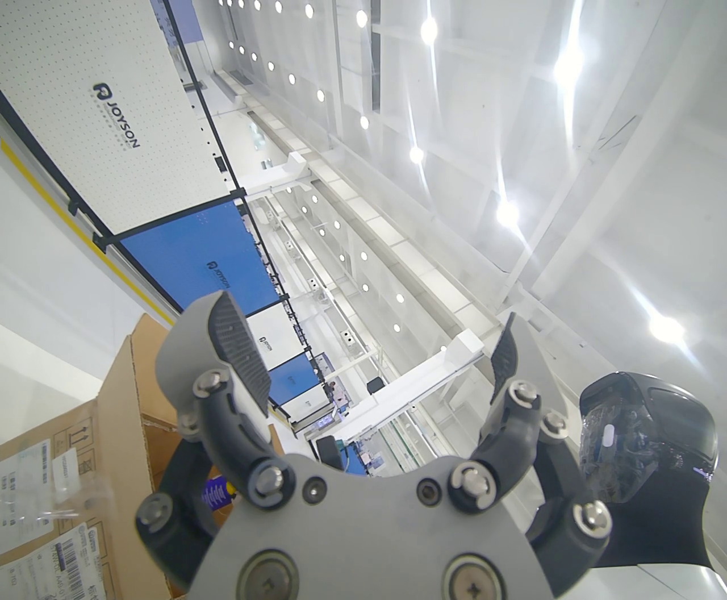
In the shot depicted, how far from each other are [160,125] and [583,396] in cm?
248.4

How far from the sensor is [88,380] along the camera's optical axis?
1.618ft

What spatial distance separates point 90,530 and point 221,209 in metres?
2.42

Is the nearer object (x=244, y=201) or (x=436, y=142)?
(x=244, y=201)

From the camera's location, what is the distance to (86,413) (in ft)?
0.94

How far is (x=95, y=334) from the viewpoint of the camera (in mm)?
1492

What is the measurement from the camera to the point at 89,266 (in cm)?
171.1

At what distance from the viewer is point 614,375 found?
17.03 inches

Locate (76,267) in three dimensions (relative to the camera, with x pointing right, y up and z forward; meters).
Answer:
(-1.836, 0.199, 1.576)

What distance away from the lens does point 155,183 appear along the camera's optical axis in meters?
1.85

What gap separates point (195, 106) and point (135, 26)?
49.3cm

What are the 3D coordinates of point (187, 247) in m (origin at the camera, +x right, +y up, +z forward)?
(-1.571, 0.451, 2.275)

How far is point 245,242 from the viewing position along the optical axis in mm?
2522

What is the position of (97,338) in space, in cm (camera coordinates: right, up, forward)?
(-159.5, -22.4, 149.6)

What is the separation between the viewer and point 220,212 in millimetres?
2222

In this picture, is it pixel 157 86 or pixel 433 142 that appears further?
pixel 433 142

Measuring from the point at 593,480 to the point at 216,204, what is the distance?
2611 mm

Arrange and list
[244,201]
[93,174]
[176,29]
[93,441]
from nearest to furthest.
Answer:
[93,441]
[176,29]
[93,174]
[244,201]

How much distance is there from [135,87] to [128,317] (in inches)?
59.09

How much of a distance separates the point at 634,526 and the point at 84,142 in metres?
2.71

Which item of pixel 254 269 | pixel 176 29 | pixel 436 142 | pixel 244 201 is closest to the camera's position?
pixel 176 29

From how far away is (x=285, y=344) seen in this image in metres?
3.90

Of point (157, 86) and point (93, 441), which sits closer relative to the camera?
point (93, 441)
